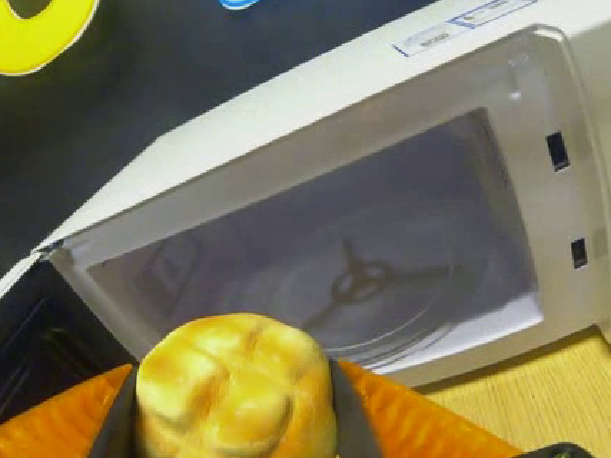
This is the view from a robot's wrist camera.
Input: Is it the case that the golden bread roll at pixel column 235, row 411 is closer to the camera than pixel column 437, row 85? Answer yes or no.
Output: yes
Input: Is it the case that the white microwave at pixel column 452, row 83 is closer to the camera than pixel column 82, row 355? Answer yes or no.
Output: yes
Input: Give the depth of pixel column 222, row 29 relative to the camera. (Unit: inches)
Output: 20.4 inches
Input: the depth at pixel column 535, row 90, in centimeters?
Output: 16.7 centimeters
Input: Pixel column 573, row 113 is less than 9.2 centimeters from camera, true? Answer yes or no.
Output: no
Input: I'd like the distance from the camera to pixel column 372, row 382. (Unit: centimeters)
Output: 12.9 centimeters
